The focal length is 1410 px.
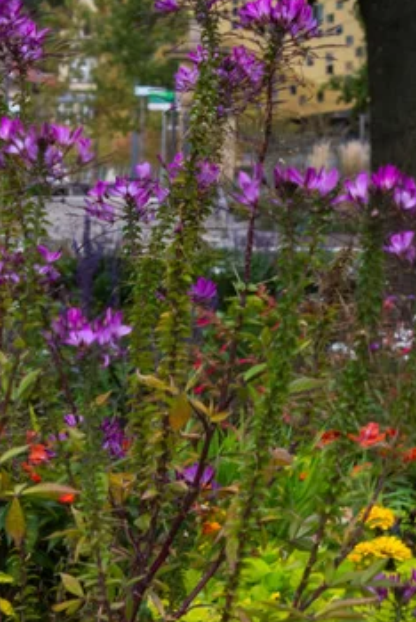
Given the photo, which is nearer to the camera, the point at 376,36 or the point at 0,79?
the point at 0,79

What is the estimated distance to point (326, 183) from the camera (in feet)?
7.17

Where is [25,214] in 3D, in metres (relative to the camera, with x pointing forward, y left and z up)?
(2.44, 0.31, 0.17)

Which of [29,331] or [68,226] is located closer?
[29,331]

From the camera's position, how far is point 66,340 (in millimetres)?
2657

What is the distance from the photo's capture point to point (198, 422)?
2.54 metres

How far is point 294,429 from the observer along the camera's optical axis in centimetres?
289

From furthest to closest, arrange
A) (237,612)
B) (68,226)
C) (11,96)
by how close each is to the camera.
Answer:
(68,226) → (11,96) → (237,612)

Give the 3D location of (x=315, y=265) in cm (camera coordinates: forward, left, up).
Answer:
(235, -18, 8)

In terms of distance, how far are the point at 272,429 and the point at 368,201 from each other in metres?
0.39

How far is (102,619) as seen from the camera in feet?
7.28

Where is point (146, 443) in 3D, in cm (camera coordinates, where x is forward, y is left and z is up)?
(241, 10, -23)

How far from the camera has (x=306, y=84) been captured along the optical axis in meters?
2.45

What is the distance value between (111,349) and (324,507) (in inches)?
34.5

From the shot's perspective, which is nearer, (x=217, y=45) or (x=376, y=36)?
(x=217, y=45)

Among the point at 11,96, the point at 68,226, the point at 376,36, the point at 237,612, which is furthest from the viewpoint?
the point at 68,226

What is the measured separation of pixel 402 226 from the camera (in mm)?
2377

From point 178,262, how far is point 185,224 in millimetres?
66

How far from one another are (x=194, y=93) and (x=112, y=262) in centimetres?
758

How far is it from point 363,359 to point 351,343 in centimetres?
7

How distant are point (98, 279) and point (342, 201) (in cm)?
785

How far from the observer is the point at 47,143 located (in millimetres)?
2340

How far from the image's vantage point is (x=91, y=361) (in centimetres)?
251
